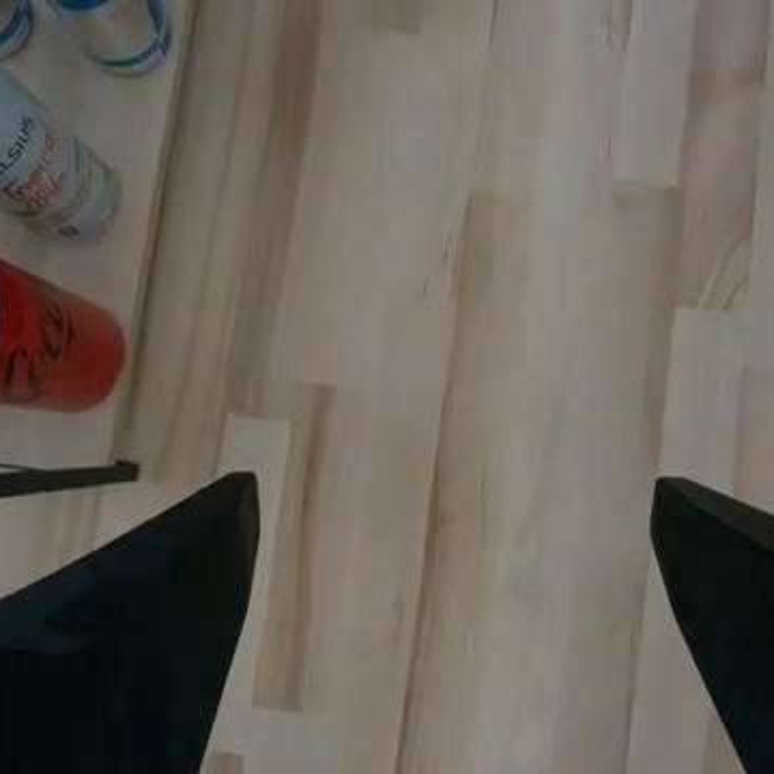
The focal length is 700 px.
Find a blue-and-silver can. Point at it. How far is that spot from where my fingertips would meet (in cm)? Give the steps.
Where the fingertips would meet: at (475, 515), depth: about 11.0 cm
Blue-and-silver can: at (121, 46), depth: about 38.4 cm
Ahead = object depth - fingertip depth = 38.4 - 11.0 = 27.4 cm
Right of the fingertips: about -17.1 cm
Down from the fingertips: about -21.2 cm
Total distance = sqrt(ahead^2 + right^2 + down^2) = sqrt(27.4^2 + (-17.1)^2 + (-21.2)^2) = 38.6 cm
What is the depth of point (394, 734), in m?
0.421
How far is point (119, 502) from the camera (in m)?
0.433
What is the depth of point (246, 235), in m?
0.449
